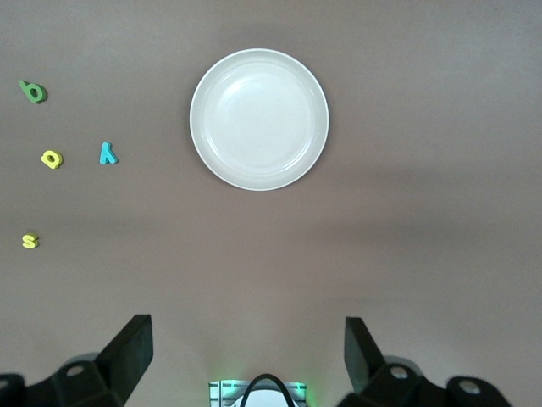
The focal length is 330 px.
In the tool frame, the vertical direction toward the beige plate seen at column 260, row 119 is up.
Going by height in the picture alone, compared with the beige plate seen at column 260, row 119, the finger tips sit lower.
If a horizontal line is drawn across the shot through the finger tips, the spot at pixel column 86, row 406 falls below it.
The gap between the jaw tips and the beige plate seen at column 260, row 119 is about 372 millimetres.
